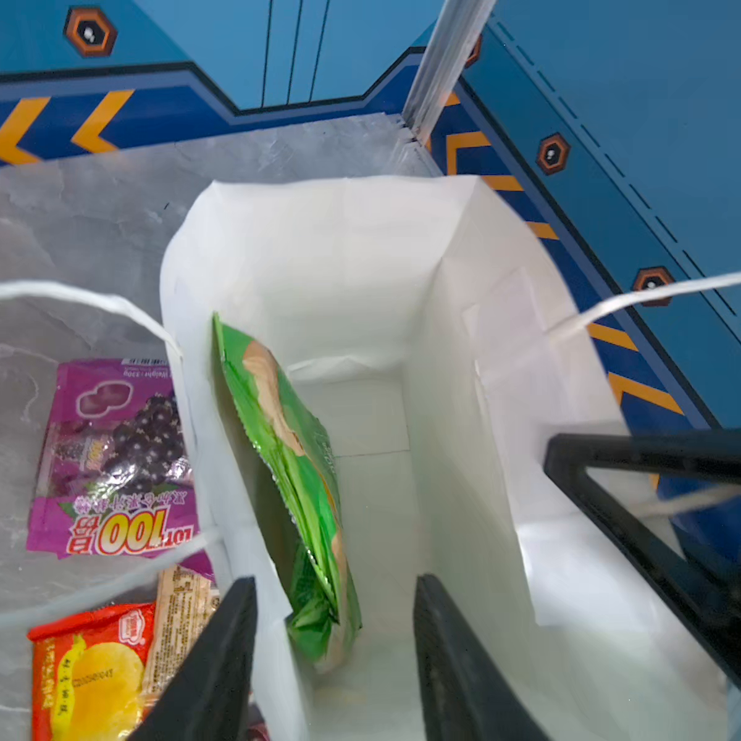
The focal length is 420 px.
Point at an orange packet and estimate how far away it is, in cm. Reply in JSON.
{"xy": [94, 646], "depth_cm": 30.0}
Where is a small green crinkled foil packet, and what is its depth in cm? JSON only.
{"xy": [288, 436], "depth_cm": 20.6}
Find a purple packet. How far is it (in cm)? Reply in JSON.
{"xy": [115, 492], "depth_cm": 29.9}
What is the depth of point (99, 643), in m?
0.301
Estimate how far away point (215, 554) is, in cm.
16.0
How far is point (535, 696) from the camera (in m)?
0.191
